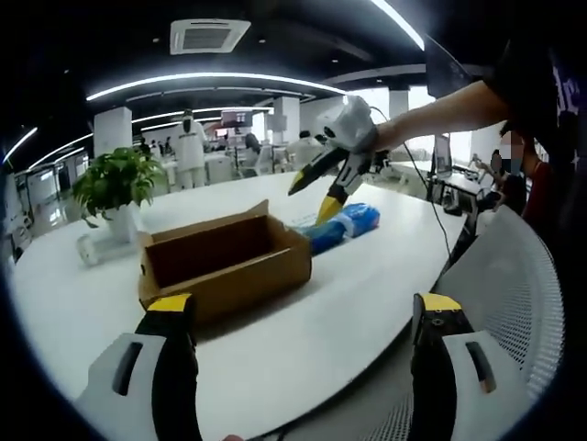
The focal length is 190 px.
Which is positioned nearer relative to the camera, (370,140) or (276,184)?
(370,140)

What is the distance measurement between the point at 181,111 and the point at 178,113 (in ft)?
0.441

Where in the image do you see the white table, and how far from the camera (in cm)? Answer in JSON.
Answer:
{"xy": [303, 322], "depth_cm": 26.5}

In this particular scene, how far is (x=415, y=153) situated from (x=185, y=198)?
4.646m

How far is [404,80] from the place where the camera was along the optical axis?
12.424 ft

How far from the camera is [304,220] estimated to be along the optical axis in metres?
0.457

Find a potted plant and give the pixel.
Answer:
(115, 179)

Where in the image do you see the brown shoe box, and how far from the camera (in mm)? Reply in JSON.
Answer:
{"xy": [225, 262], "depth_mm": 388}

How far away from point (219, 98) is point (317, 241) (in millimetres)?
6857

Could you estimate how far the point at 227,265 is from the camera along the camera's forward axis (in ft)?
1.285

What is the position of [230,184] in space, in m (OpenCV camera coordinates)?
(-0.429, -0.170, 1.110)

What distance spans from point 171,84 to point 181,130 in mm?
2850

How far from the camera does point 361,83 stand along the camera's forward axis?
4605mm

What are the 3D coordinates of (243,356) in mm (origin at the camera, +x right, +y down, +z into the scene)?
(-79, 195, 200)

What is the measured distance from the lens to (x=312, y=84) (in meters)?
4.742

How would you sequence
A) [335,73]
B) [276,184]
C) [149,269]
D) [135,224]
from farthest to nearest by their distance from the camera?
[335,73]
[276,184]
[135,224]
[149,269]

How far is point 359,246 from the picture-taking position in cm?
46.7

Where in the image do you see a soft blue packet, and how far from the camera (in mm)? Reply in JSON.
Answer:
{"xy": [344, 223], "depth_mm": 502}

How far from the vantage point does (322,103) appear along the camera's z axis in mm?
5996

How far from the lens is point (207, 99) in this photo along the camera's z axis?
16.774ft

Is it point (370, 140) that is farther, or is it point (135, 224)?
point (135, 224)
